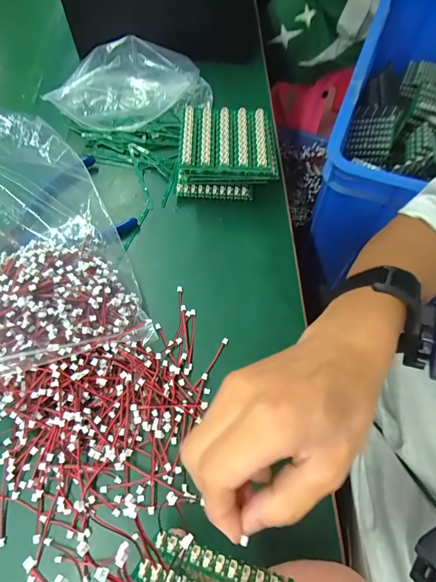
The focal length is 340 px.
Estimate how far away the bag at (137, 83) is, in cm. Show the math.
Opposite edges: (57, 108), (193, 61)
Real size ≈ 16.3 cm
Size in the image = √((193 − 57)² + (108 − 61)²) = 144 px
Depth = focal length × real size ÷ size in the image = 340 × 16.3 ÷ 144 = 38.5 cm
